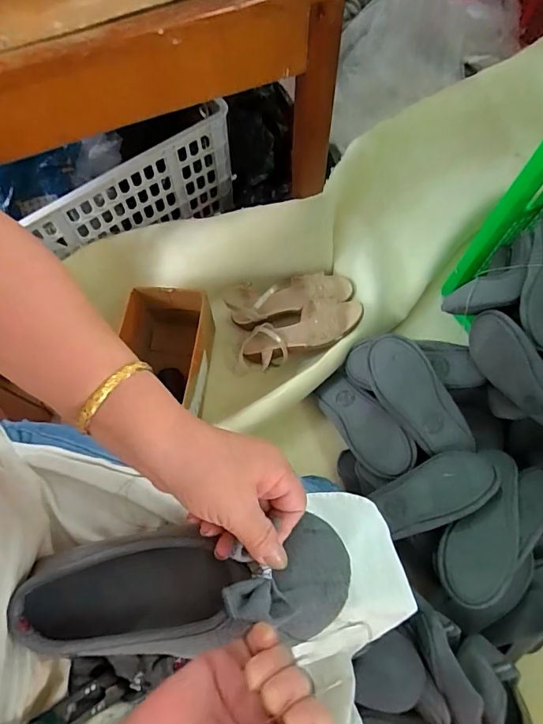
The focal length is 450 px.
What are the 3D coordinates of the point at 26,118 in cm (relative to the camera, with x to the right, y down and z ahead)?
(-24.9, -24.7, 45.5)

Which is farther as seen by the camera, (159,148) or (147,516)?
(159,148)

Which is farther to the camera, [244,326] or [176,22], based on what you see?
[244,326]

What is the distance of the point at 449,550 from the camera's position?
0.660 m

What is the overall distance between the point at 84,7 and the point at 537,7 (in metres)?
1.209

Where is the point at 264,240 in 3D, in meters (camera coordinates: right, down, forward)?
(-0.013, -0.239, 0.878)

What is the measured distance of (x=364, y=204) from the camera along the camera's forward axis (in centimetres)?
101.0

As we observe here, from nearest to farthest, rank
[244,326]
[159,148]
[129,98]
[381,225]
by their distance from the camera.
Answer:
[129,98], [159,148], [244,326], [381,225]

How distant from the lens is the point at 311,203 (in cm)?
87.9

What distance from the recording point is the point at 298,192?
30.02 inches

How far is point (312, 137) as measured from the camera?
2.141 ft

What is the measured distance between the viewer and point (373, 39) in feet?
3.581

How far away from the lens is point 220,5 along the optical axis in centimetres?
44.6

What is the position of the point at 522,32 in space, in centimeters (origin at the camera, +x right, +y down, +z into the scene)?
(65.3, -85.8, 116.7)

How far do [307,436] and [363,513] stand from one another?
48.2 centimetres

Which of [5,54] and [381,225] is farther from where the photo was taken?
[381,225]

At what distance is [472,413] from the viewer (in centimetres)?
81.7

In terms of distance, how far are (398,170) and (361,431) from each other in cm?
64.8

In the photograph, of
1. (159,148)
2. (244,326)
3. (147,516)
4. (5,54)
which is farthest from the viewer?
(244,326)

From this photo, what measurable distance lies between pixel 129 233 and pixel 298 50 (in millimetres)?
472

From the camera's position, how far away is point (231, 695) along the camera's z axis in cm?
26.1

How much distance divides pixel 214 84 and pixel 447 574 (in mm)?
721

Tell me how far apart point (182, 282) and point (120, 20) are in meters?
0.483
